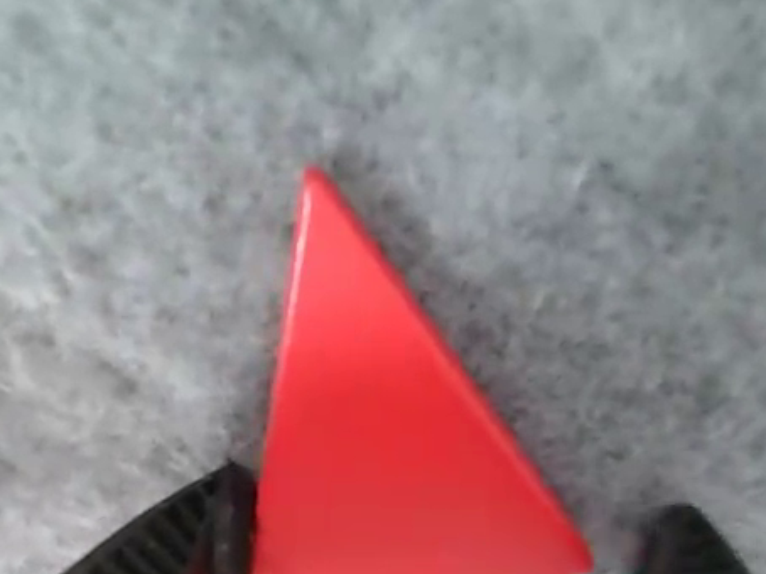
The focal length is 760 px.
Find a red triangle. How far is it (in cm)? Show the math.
Position in the image: (410, 525)
Endpoints: (264, 459), (555, 500)
Size in pixels = √((555 - 264)² + (500 - 459)²) = 294 px
Real size ≈ 4.1 cm
Depth = focal length × real size / size in pixels = 760 × 4.1 / 294 = 10.6 cm
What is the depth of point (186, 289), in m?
0.103
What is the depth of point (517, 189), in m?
0.096
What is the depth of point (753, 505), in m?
0.114
